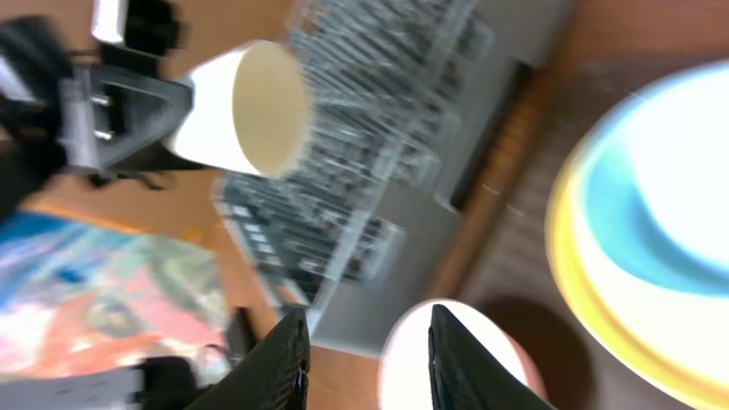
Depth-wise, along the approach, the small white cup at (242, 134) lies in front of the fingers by 5.4 in.
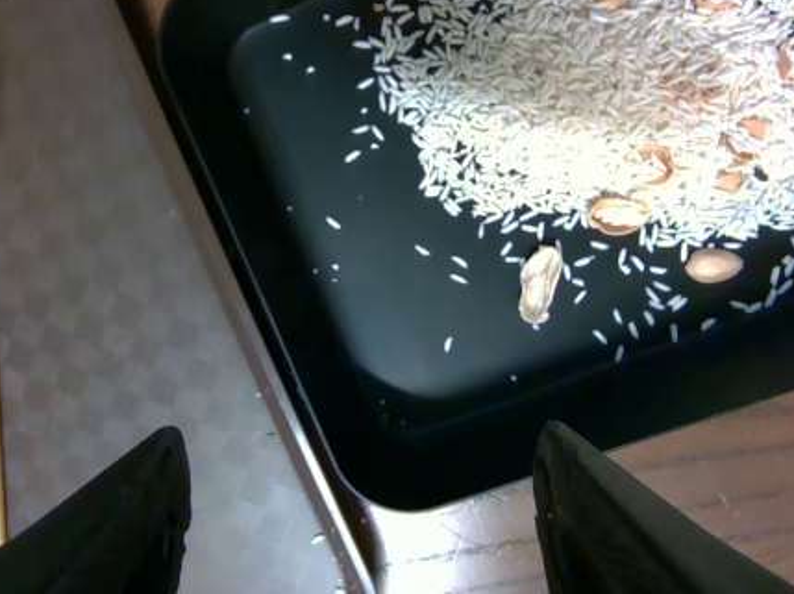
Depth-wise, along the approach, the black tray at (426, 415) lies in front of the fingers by 4.5 in.
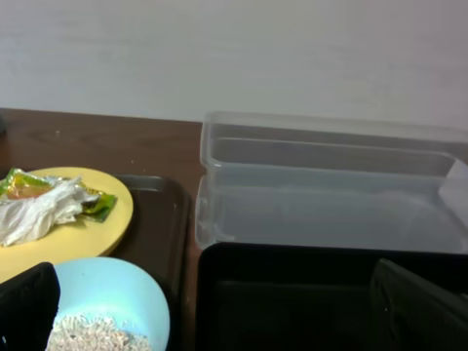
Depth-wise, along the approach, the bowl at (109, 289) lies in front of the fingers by 4.7 in.
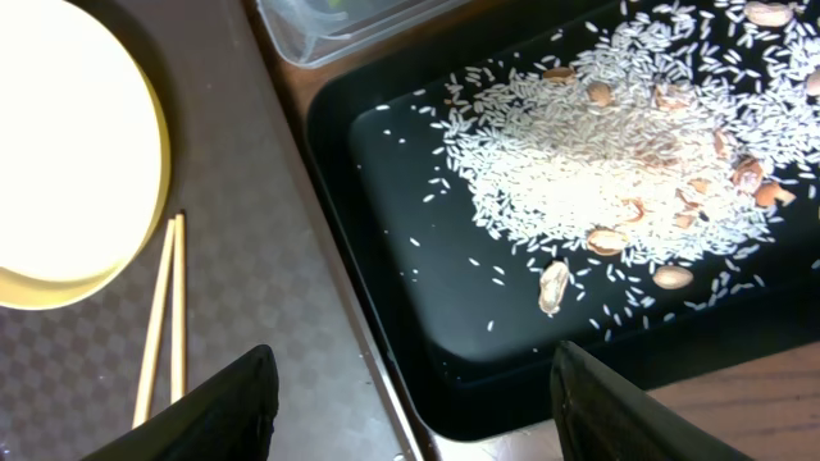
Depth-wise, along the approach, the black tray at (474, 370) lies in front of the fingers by 4.3 in.
